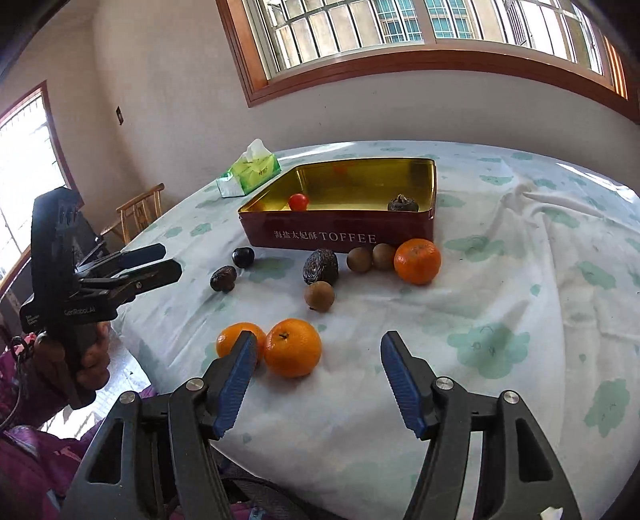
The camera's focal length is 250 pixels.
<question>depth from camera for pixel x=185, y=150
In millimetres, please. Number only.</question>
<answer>1302</answer>
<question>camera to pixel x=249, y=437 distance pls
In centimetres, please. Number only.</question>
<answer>13.4</answer>
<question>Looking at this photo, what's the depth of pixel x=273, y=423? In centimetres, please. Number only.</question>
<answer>13.9</answer>
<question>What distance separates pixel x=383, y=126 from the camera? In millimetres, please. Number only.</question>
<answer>686</answer>
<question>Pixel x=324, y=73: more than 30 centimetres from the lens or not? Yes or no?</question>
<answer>Yes</answer>
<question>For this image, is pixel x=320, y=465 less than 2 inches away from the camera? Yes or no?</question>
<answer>No</answer>
